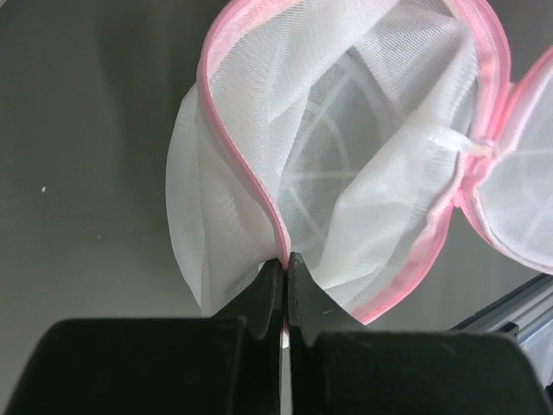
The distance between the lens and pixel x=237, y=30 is 0.131 m.
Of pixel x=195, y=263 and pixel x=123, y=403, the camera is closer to pixel x=123, y=403.
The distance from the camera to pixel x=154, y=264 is 0.175 m.
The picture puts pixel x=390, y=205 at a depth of 0.187 m.
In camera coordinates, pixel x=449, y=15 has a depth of 0.157 m.
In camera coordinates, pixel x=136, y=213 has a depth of 0.163 m.
